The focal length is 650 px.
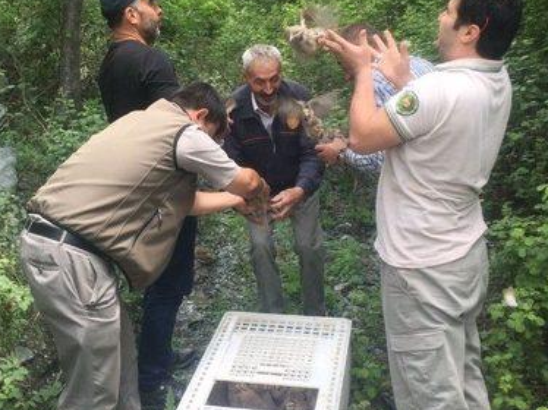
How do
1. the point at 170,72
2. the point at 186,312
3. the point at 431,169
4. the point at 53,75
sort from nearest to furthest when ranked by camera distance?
the point at 431,169 → the point at 170,72 → the point at 186,312 → the point at 53,75

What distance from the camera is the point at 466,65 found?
7.70 feet

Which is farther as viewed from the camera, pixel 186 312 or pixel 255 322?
pixel 186 312

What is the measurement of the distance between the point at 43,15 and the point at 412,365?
17.5 feet

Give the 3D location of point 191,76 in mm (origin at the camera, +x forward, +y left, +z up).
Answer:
(6805, 880, 1360)

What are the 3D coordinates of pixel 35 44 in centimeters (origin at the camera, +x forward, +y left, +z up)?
(638, 242, 163)

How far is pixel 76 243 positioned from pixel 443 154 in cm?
144

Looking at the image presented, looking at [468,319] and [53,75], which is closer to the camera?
[468,319]

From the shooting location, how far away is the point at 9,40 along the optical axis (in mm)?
6384

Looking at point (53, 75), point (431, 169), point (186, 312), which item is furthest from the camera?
point (53, 75)

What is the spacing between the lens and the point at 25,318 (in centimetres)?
364

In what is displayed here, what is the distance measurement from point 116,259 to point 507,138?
286 cm

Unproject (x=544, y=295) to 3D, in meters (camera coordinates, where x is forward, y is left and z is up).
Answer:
(3.02, -1.19, -0.39)

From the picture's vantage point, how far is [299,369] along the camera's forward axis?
3.03 meters

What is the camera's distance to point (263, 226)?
3659 mm

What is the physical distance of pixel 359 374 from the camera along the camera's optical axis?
339cm

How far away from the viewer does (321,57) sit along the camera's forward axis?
595cm

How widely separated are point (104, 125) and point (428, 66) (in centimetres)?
277

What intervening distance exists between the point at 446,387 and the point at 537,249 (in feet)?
2.86

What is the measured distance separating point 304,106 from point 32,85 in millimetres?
3738

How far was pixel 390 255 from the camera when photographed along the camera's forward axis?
2.55 meters

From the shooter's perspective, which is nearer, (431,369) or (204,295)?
(431,369)

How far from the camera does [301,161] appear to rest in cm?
372
